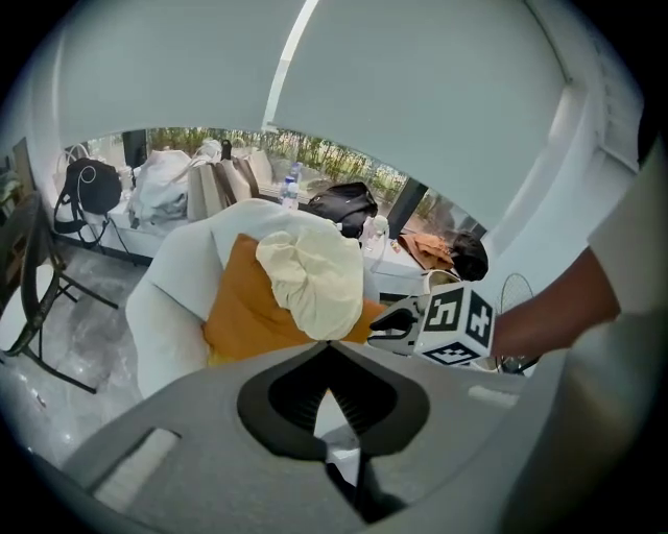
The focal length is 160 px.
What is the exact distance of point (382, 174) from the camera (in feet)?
3.124

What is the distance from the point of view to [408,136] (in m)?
0.554

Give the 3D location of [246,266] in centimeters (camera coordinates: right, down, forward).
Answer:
(-23.3, 0.9, 40.7)

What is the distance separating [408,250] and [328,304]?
763mm

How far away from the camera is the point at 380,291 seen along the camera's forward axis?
101.8 cm

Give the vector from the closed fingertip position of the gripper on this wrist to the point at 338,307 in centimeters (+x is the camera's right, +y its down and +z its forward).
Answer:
(1.4, 7.1, 32.6)

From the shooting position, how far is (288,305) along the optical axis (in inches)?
15.44

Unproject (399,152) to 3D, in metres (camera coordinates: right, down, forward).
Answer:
(0.315, -0.512, 0.609)

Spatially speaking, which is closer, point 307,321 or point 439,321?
point 439,321

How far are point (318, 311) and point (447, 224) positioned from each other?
5.127 ft

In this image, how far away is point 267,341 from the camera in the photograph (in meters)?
0.410

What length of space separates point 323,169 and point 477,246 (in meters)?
1.251

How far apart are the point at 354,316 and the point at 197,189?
664 millimetres

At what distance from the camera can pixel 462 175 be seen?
68.4 cm

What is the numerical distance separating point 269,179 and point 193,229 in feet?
2.454

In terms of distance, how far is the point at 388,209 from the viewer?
1.035 meters

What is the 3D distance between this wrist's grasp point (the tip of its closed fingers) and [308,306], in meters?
0.305

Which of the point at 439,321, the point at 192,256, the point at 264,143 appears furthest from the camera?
the point at 264,143

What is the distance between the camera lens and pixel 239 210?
0.441 metres

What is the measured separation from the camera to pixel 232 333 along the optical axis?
0.405m

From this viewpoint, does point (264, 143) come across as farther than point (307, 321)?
Yes

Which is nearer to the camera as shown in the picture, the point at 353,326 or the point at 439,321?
the point at 439,321

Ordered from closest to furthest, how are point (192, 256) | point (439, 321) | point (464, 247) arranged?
point (439, 321) < point (192, 256) < point (464, 247)

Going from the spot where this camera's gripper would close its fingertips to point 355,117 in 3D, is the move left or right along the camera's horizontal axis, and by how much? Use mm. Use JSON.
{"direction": "right", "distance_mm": 91}

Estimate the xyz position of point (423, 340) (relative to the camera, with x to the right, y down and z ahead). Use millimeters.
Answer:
(108, 91, 158)

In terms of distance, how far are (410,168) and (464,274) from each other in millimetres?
920

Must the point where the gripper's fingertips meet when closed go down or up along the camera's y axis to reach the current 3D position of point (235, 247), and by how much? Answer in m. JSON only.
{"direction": "up", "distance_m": 0.098}
